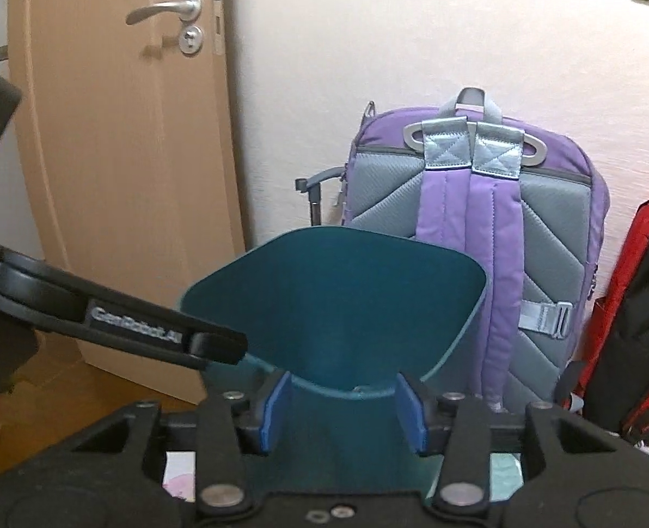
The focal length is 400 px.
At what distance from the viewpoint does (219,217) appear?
76.7cm

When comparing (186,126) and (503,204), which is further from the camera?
(186,126)

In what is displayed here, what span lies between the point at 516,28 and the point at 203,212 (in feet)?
2.084

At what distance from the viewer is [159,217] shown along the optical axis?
0.824 m

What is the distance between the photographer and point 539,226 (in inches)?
14.42

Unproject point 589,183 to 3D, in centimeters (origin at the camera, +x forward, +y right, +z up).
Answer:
(33.4, 26.0, 8.3)

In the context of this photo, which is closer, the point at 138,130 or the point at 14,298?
the point at 14,298

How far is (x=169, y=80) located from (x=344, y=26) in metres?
0.337

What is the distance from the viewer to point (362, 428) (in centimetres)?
22.5

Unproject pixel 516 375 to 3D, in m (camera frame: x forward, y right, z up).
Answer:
(0.448, 0.235, -0.136)

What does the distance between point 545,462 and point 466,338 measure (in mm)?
210

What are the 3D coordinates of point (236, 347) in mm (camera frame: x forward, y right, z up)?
(182, -41, -38)

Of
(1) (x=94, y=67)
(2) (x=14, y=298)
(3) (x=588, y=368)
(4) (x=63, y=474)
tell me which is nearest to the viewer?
(4) (x=63, y=474)

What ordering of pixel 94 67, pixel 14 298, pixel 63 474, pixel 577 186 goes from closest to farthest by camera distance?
pixel 63 474 < pixel 14 298 < pixel 577 186 < pixel 94 67

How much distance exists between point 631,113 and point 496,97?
0.636 ft

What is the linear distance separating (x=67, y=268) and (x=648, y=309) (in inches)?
53.40

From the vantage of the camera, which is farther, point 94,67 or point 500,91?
point 94,67

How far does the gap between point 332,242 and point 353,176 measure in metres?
0.089

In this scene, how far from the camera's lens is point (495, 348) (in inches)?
16.21

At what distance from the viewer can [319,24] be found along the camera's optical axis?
0.600 metres

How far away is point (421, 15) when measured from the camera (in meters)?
0.506

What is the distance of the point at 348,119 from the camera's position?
0.645 m

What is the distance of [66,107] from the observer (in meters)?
0.791
